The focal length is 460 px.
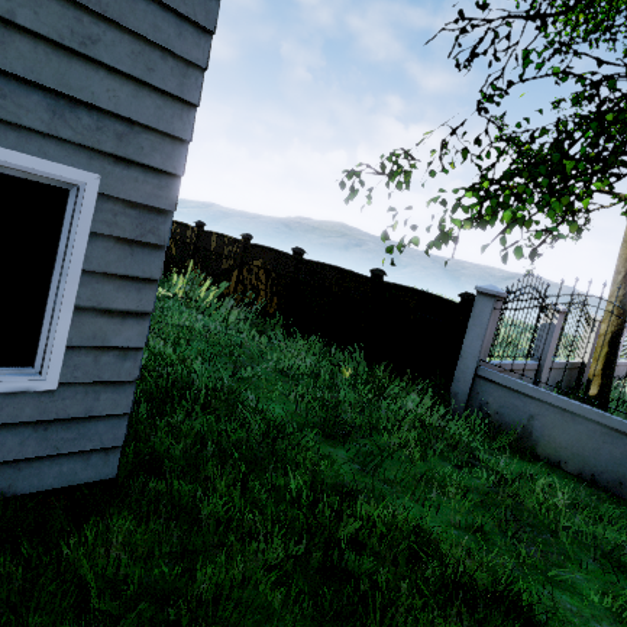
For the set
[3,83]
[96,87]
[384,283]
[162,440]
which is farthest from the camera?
[384,283]

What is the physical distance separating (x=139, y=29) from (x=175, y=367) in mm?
4610

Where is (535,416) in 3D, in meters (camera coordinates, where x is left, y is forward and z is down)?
(-3.46, 6.87, 1.59)

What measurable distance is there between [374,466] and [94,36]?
4.45 metres

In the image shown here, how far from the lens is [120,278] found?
3.31 meters

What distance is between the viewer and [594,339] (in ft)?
39.3

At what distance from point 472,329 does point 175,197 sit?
578cm

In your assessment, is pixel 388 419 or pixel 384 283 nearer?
pixel 388 419

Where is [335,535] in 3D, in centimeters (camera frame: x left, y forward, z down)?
(-19, 361, 168)

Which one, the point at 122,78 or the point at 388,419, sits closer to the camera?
the point at 122,78

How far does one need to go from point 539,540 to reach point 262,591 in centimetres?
251

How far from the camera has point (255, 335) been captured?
1010 cm

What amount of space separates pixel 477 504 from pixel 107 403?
142 inches

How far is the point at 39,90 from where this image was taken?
9.01 feet

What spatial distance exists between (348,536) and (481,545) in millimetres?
1269

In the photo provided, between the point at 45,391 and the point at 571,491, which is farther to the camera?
the point at 571,491

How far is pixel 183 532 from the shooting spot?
339 centimetres

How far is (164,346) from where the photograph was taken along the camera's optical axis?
7648 millimetres

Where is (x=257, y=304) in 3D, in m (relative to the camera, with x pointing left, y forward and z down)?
(1.37, 12.25, -0.25)

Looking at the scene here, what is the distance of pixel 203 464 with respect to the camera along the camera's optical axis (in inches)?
179

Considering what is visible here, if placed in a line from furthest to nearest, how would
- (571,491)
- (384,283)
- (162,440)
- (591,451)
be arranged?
(384,283) → (591,451) → (571,491) → (162,440)

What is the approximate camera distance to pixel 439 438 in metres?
6.57

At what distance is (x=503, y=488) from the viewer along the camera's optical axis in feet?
17.5
